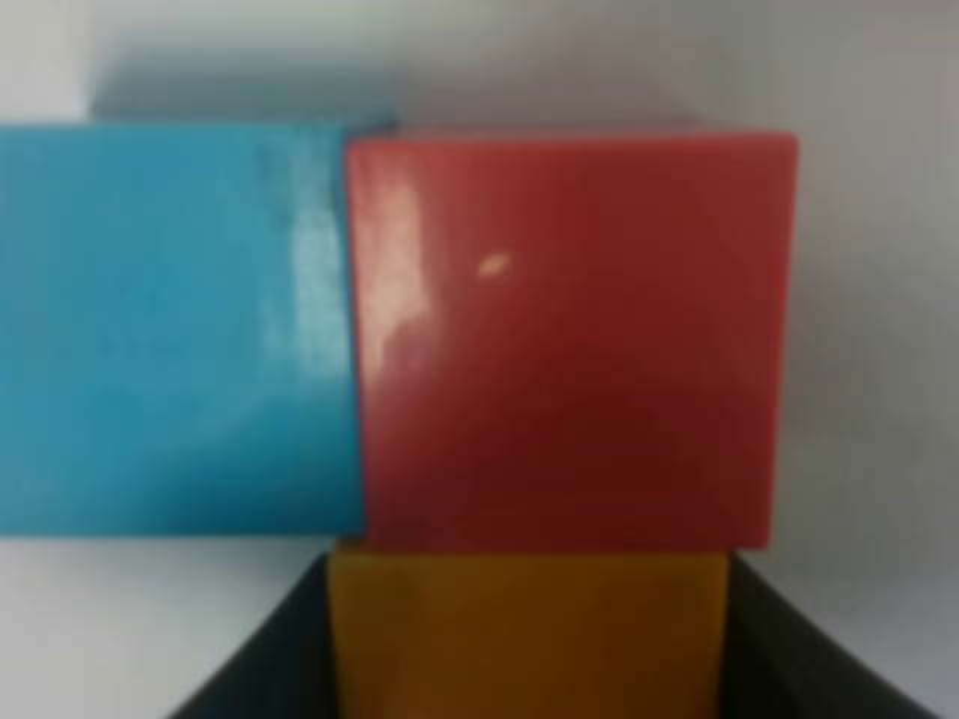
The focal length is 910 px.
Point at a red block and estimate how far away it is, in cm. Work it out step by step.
Position in the image: (571, 298)
Edges: (358, 341), (781, 341)
Size in pixels = 781 - 358 = 423 px
Physical size ≈ 4.5 cm
Depth = focal length × physical size / size in pixels = 910 × 4.5 / 423 = 9.7 cm
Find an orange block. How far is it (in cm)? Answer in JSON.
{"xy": [477, 635], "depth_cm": 10.6}
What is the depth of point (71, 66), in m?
0.132
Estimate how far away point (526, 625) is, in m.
0.105
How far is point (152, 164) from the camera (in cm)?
9.8
